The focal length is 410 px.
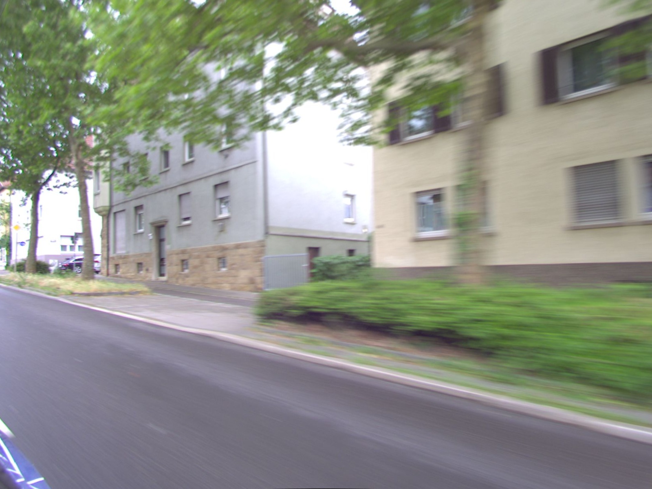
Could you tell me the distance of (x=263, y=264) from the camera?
1696 cm

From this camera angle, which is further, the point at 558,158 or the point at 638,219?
the point at 558,158

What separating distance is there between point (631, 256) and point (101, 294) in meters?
15.2

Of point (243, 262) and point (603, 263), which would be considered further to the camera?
point (243, 262)

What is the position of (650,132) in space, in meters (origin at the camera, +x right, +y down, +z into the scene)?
(6.87, -2.31, 8.63)

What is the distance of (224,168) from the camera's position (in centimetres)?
1874

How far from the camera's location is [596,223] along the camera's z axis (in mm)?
9237

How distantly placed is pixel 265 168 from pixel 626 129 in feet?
40.9

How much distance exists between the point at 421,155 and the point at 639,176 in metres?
5.32

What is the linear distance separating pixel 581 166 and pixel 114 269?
26.5m

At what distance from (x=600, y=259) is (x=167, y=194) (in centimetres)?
2000

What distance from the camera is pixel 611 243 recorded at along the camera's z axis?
29.7ft

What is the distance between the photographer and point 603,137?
30.1 ft

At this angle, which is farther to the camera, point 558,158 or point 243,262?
point 243,262

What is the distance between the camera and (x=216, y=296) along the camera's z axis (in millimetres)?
16455

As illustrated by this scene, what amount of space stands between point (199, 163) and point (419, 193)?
1237 cm

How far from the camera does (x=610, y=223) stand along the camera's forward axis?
8.98 metres

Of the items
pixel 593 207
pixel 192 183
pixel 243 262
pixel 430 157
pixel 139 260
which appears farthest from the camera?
pixel 139 260

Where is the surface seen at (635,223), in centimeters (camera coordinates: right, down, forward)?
(664, -43, 877)

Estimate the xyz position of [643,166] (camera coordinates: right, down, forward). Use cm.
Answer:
(685, -164, 879)

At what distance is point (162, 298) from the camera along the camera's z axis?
14.5 metres

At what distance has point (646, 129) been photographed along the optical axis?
8662 mm

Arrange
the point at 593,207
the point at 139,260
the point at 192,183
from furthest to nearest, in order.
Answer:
the point at 139,260
the point at 192,183
the point at 593,207
